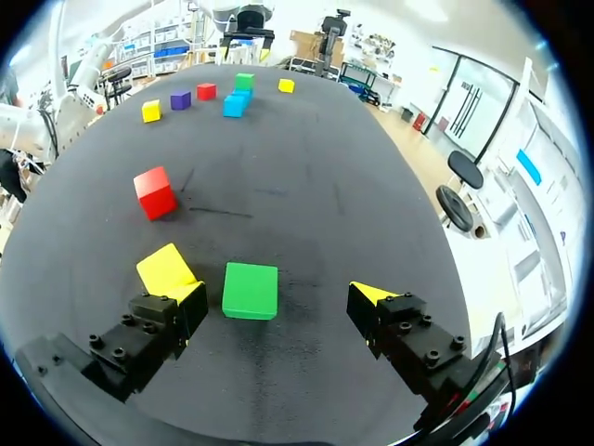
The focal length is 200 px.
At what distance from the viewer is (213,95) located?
0.331m

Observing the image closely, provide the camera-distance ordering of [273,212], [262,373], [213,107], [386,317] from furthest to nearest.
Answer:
[213,107]
[273,212]
[262,373]
[386,317]

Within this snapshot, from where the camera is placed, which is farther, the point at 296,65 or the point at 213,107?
the point at 296,65

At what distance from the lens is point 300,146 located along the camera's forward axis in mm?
263

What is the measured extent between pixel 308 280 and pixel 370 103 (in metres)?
4.845

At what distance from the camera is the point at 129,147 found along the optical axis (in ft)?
0.671

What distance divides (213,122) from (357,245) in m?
0.269

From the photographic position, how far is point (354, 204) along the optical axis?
0.208 metres

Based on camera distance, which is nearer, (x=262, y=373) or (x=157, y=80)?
(x=262, y=373)

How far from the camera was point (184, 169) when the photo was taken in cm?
19.4

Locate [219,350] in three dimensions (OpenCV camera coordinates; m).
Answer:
(-0.042, 0.087, 0.100)

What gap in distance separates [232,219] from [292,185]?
7.7 cm

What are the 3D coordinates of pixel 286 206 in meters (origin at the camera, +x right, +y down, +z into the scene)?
(0.002, -0.009, 0.188)

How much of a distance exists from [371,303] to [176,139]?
281mm

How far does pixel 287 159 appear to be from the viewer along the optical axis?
23.6cm

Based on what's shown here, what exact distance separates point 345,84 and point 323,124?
414.7 centimetres

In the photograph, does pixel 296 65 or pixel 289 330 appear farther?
pixel 296 65

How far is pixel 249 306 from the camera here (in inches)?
3.85

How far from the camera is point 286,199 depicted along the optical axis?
19.3cm

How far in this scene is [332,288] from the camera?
144 mm

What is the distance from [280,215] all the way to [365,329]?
12.4 cm

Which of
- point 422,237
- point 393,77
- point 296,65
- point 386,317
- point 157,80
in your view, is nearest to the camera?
point 386,317

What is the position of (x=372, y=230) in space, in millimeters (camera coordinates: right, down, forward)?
(93, 16, 190)
